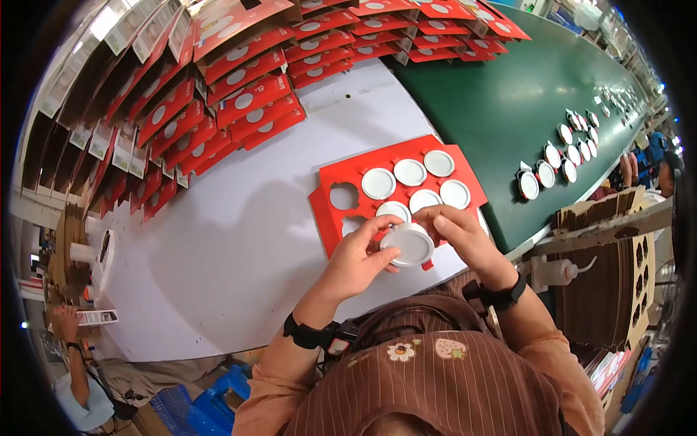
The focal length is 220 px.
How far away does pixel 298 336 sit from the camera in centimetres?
27.4

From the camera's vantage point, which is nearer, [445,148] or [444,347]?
[444,347]

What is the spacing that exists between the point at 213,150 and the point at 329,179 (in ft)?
1.023

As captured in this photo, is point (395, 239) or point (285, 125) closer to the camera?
point (395, 239)

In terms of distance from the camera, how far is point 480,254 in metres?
0.259

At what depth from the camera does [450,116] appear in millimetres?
521

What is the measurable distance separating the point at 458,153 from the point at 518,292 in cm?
36.9

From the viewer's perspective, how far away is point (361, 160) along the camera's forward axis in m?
0.507

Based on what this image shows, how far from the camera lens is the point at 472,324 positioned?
33.7 cm

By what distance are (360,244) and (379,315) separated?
17.7 cm

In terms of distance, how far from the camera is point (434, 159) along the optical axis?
481 millimetres

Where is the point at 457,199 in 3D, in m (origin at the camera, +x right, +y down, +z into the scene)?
(0.238, -0.056, 0.453)

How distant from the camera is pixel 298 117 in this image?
504 mm

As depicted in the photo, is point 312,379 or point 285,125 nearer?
point 312,379

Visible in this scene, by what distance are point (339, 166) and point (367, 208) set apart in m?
0.124

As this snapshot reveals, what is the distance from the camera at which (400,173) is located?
477mm

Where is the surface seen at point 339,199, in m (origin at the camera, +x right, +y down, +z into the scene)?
(-0.022, -0.054, 0.481)

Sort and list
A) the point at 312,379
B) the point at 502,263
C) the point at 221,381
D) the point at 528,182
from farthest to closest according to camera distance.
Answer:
the point at 221,381 → the point at 528,182 → the point at 312,379 → the point at 502,263

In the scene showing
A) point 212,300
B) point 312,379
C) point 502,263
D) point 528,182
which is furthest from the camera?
point 212,300

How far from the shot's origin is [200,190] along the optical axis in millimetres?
564

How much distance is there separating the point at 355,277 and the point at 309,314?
0.079 metres

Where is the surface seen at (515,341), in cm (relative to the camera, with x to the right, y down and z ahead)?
(26.0, 18.3, 24.2)

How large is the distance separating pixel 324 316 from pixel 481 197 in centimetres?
43.1
